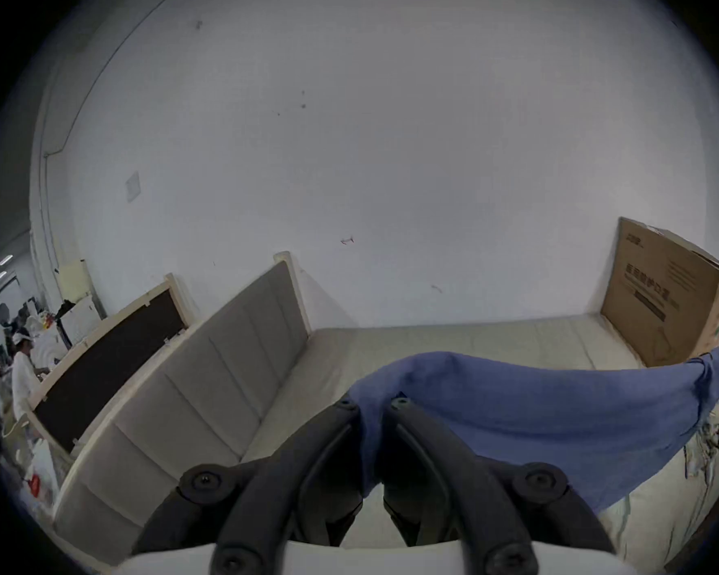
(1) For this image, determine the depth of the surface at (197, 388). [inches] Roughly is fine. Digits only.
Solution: 17
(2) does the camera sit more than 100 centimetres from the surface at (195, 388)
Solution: No
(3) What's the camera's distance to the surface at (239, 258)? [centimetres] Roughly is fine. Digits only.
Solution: 100
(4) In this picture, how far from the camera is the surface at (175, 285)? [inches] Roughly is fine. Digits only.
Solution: 45
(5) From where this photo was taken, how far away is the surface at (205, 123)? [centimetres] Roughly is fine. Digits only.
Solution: 72
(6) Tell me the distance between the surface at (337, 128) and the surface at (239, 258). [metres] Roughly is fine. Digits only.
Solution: 0.72
